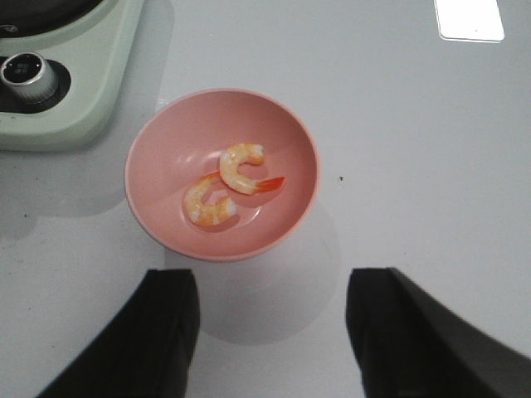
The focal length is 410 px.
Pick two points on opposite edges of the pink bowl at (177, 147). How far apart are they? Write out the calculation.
Actual size ≈ 13.3 cm
Edges: (124, 174), (318, 174)
Size in the image = 318 - 124 = 194 px
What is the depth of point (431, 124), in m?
0.370
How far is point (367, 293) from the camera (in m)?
0.100
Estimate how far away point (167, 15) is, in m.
0.424
